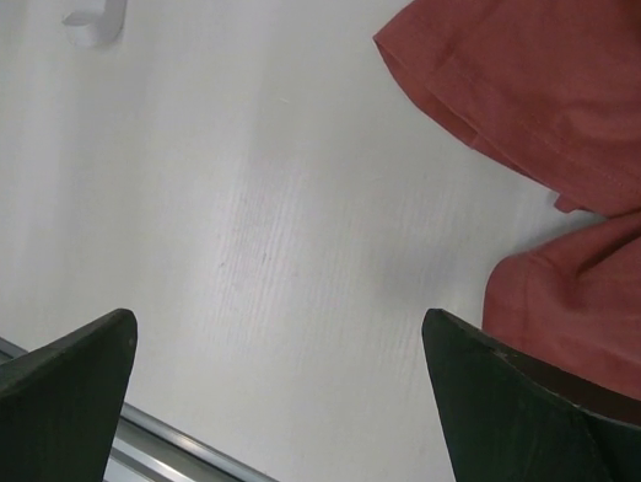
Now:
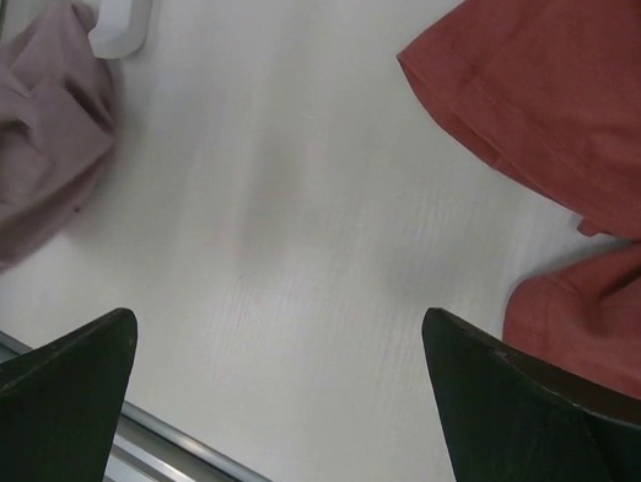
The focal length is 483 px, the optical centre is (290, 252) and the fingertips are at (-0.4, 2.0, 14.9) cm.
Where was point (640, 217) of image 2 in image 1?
[615, 191]
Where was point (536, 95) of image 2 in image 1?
[511, 72]
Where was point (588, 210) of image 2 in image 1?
[564, 187]
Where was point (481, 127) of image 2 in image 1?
[458, 106]
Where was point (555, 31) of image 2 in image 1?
[529, 7]
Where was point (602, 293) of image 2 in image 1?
[579, 268]
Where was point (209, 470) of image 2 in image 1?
[205, 468]
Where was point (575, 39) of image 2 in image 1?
[549, 16]
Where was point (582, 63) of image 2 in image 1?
[556, 39]
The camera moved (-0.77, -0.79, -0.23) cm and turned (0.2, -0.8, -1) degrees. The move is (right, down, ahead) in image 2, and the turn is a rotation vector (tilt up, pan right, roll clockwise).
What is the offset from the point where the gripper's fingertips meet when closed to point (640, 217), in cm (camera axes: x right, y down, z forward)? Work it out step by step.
Same point in image 1: (615, 191)
Lens distortion: small
With the camera's turn undone = (615, 191) rotated by (-0.2, 0.8, 1) degrees = (626, 198)
Disparity in y = 198 − 217 = -19 px
Pixels from centre = 198 − 252 = -54 px
Depth = (focal length × move down − pixels from centre × move ahead) ÷ disparity = (483 × (-0.79) − (-54) × (-0.23)) ÷ (-19) = (-381.57 − 12.42) ÷ (-19) = -393.99 ÷ (-19) = 20.7 cm
Right of the camera ≈ 15.2 cm
Down from the camera ≈ -1.5 cm
From the fingertips = (right, down, depth) − fingertips = (15.2, -1.5, 20.7) − (-0.4, 2.0, 14.9) = (15.6, -3.5, 5.8) cm
Between the fingers? no
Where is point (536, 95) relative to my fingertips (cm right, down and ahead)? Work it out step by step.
Same point in image 1: (511, 72)
Lens distortion: small
With the camera's turn undone = (511, 72) rotated by (-0.2, 0.8, 1) degrees = (522, 77)
Disparity in y = 77 − 95 = -18 px
Pixels from centre = 77 − 252 = -175 px
Depth = (focal length × move down − pixels from centre × move ahead) ÷ disparity = (483 × (-0.79) − (-175) × (-0.23)) ÷ (-18) = (-381.57 − 40.25) ÷ (-18) = -421.82 ÷ (-18) = 23.4 cm
Right of the camera = (x − centre x) × depth ÷ focal length = (536 − 290) × 23.4 ÷ 483 = 11.9 cm
Down from the camera = (y − centre y) × depth ÷ focal length = (95 − 252) × 23.4 ÷ 483 = -7.6 cm
From the fingertips = (right, down, depth) − fingertips = (11.9, -7.6, 23.4) − (-0.4, 2.0, 14.9) = (12.3, -9.6, 8.5) cm
Between the fingers? no
